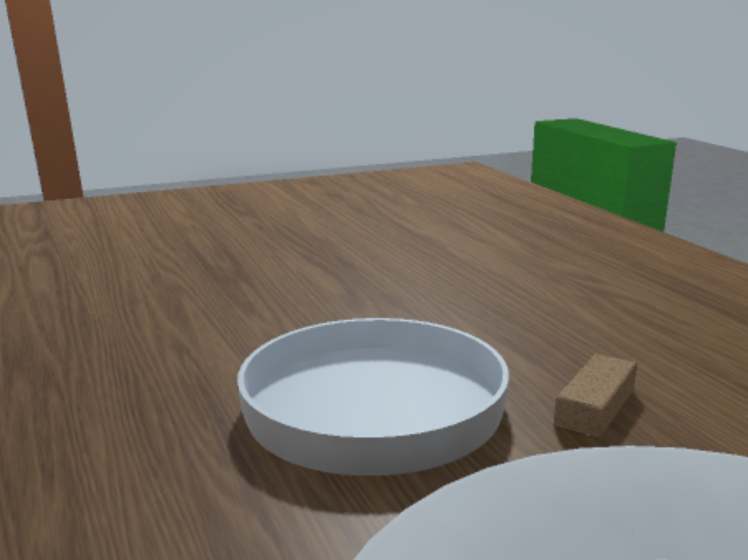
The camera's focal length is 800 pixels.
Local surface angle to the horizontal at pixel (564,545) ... 20°
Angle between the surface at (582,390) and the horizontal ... 0°
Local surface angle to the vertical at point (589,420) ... 0°
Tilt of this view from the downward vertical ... 71°
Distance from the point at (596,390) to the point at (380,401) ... 9 cm
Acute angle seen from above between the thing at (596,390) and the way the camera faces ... 33°
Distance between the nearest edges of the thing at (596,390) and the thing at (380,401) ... 2 cm
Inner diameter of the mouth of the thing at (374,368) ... 11 cm
